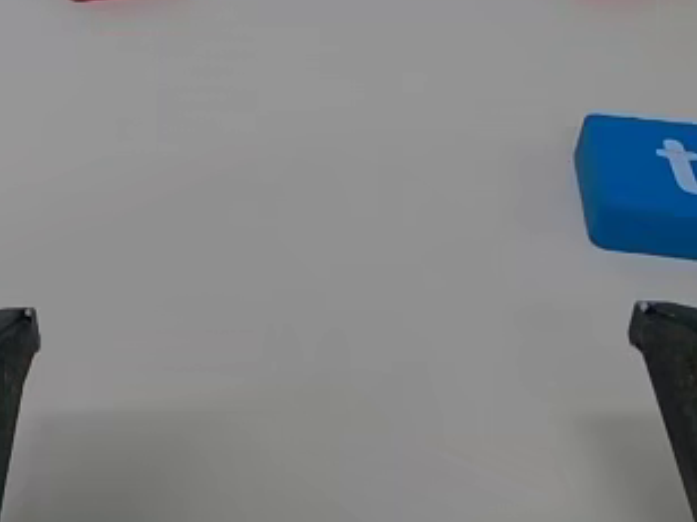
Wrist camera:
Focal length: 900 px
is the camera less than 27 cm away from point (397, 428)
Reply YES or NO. YES.
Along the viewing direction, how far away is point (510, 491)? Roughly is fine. I'd estimate 13 cm.
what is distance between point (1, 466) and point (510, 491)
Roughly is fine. About 7 cm, straight-line.
